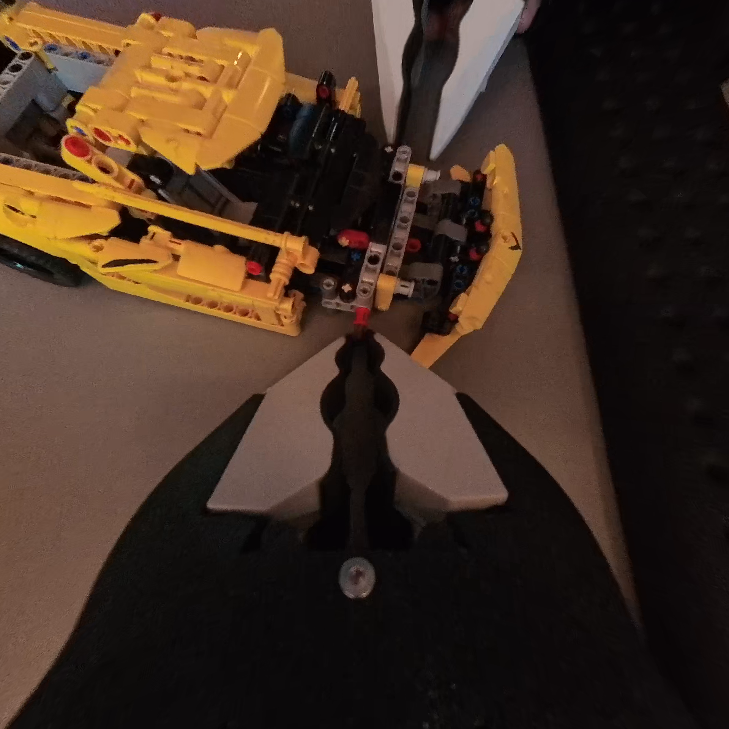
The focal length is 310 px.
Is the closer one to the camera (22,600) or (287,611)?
(287,611)

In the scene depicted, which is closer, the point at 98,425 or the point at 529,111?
the point at 98,425

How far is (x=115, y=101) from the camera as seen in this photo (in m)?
0.104

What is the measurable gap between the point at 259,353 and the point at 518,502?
0.128m

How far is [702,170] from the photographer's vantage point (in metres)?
0.162

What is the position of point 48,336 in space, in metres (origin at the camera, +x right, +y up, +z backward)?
(-0.160, 0.014, -0.155)

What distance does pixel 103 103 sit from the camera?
10.4 cm

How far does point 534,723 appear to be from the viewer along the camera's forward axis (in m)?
0.037

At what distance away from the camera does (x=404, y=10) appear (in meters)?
0.141

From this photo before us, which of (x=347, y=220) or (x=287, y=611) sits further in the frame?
(x=347, y=220)

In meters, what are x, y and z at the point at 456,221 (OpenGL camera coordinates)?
(0.044, 0.068, -0.146)

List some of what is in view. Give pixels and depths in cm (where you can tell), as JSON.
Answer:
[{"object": "tan table", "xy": [118, 394], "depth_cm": 14.7}, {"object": "yellow brick-built car", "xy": [177, 165]}, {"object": "red axle pin", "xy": [361, 316], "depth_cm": 13.8}, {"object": "grey perforated beam", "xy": [370, 272], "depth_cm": 13.5}]

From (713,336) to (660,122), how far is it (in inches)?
5.04

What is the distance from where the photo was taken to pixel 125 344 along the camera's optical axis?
0.154m

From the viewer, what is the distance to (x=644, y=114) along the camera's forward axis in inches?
6.80

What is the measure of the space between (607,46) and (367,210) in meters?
0.198

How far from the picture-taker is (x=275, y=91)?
11.2cm

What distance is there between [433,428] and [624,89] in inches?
9.48
